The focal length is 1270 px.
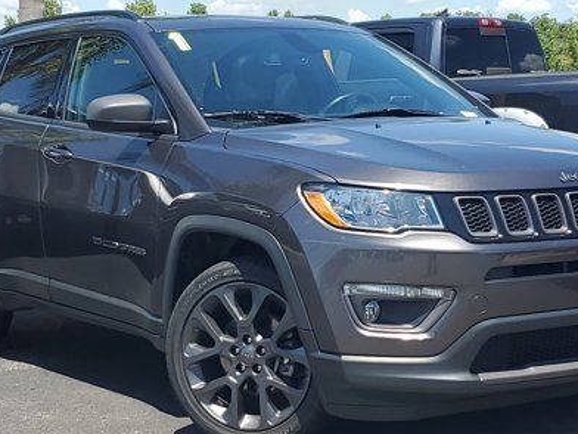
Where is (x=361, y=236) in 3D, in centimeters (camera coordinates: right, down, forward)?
(26, 7, 461)

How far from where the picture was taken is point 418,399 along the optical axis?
4660 millimetres

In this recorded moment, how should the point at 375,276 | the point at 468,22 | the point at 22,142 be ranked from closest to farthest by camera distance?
the point at 375,276
the point at 22,142
the point at 468,22

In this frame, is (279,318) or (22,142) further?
(22,142)

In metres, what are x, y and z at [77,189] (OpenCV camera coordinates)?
(-0.99, -0.13, 5.99)

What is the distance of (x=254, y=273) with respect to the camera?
5026 millimetres

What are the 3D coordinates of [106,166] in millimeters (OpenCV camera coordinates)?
(-830, -232, 5807)

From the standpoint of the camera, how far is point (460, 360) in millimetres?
4555

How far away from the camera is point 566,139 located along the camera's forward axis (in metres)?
5.38

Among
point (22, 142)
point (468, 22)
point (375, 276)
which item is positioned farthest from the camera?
point (468, 22)

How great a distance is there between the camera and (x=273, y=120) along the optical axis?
220 inches

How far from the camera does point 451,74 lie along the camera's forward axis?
12725 mm

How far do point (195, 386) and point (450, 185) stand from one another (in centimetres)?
141

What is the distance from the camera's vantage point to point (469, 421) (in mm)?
5444

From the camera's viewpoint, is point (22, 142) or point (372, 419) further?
point (22, 142)

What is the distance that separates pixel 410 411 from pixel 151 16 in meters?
2.59

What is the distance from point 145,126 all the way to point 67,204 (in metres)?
0.72

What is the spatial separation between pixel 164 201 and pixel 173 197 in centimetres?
7

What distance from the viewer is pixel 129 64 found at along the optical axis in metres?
6.02

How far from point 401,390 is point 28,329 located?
13.0 ft

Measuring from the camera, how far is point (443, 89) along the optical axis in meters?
6.44

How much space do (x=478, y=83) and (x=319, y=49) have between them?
5.95 meters
